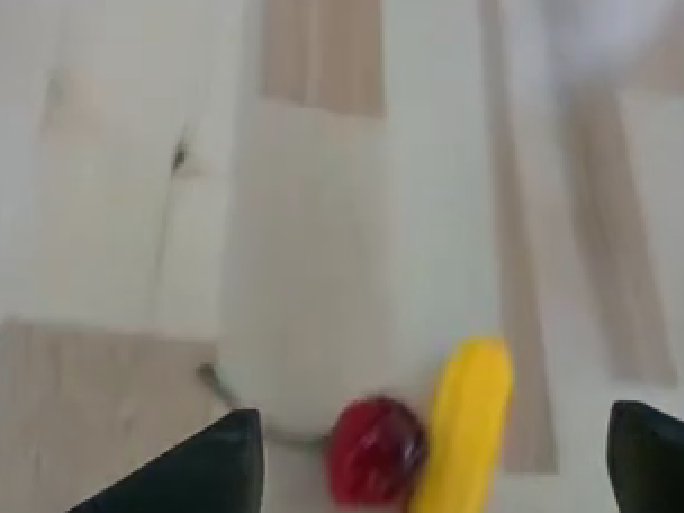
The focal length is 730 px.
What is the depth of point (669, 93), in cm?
26.2
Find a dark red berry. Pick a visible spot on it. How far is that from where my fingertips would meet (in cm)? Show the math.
Where the fingertips would meet: pixel (432, 437), depth ~ 11.0 cm
Dark red berry: pixel (374, 451), depth ~ 15.3 cm
Forward = object depth - fingertip depth = 15.3 - 11.0 = 4.3 cm
Right of the fingertips ~ -0.8 cm
Down from the fingertips ~ 1.0 cm
Total distance = sqrt(forward**2 + right**2 + down**2) = sqrt(4.3**2 + (-0.8)**2 + 1.0**2) = 4.5 cm
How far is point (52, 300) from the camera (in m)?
0.161
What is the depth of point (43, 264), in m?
0.163
